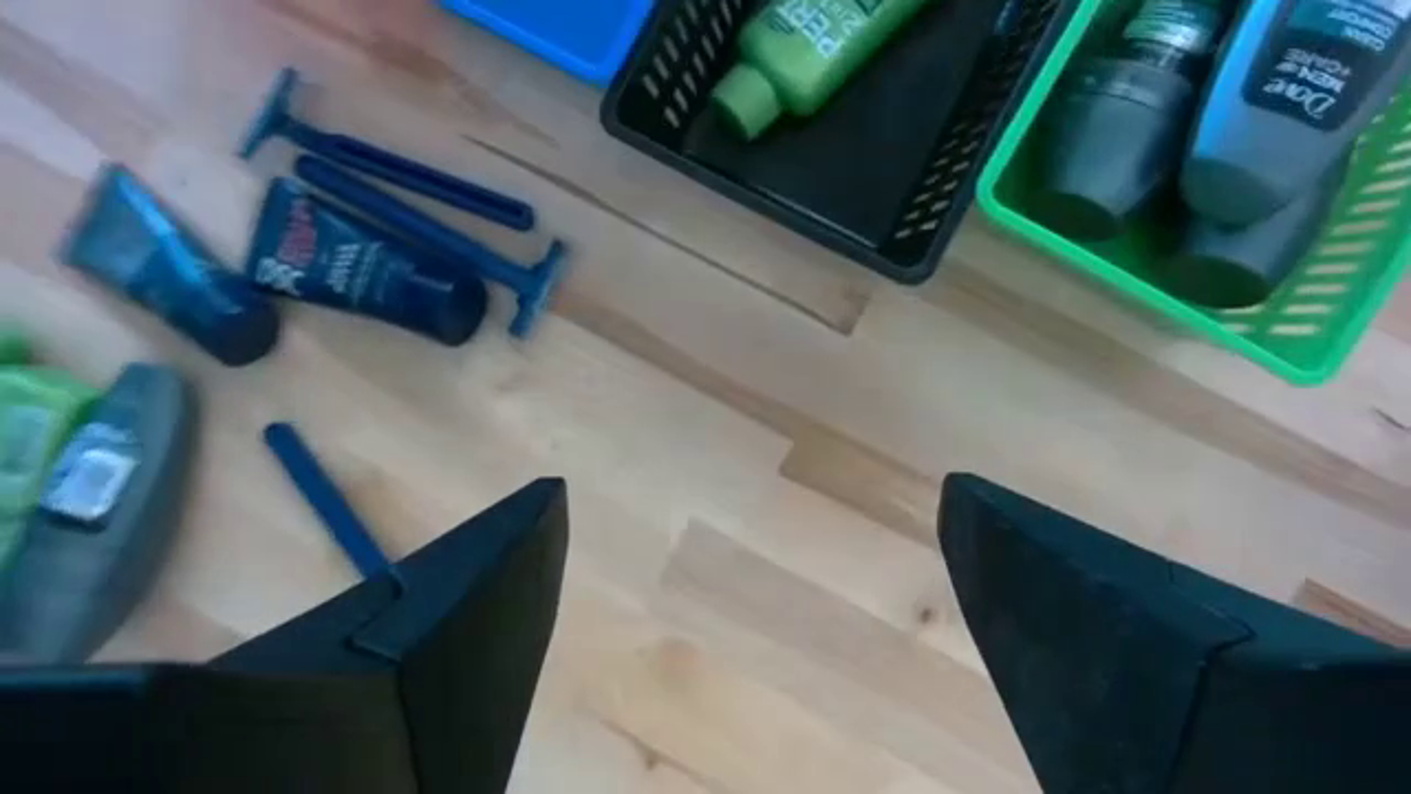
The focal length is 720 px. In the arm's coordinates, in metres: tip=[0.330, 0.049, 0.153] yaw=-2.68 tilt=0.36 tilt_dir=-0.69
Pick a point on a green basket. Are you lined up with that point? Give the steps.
Green basket: at (1295, 334)
Spot straight below the gripper: (797, 433)
Offset right in the picture ≈ 0.150 m
Offset up in the picture ≈ 0.035 m
Picture right, in the arm's axes = (cos(yaw), sin(yaw)) = (cos(-2.68), sin(-2.68)) = (-0.895, -0.445)
Picture up, in the arm's axes = (-sin(yaw), cos(yaw)) = (0.445, -0.895)
Move = offset right × picture right + offset up × picture up = 0.150 × (-0.895, -0.445) + 0.035 × (0.445, -0.895) = (-0.119, -0.098) m
New position = tip + move = (0.330, 0.049) + (-0.119, -0.098) = (0.211, -0.049) m
Length of the move = √((-0.119)² + (-0.098)²) = 0.154 m
Lined up (within 0.02 m)? 0.154 ≥ 0.02, so no
